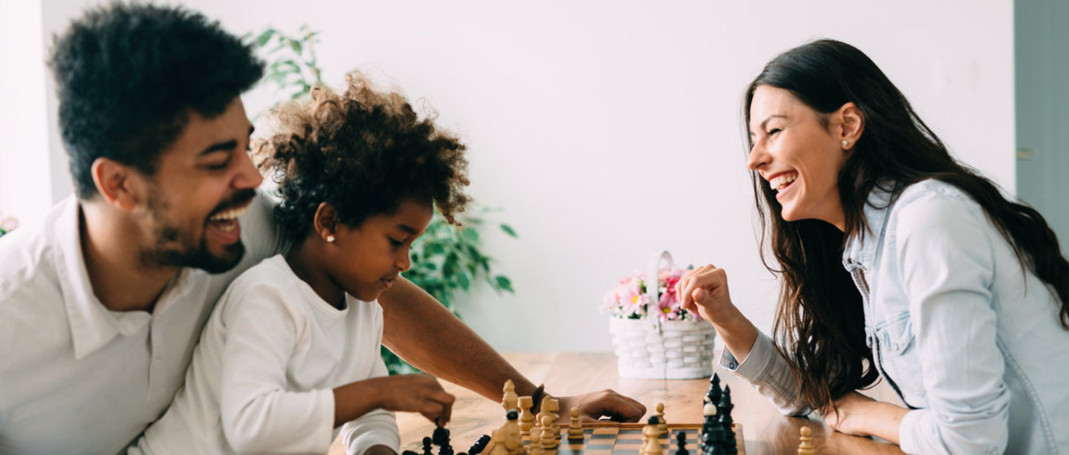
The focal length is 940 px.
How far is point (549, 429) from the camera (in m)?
1.493
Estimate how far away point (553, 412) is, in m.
1.544
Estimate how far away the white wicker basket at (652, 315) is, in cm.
228.5
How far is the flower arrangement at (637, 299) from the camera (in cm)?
234.4
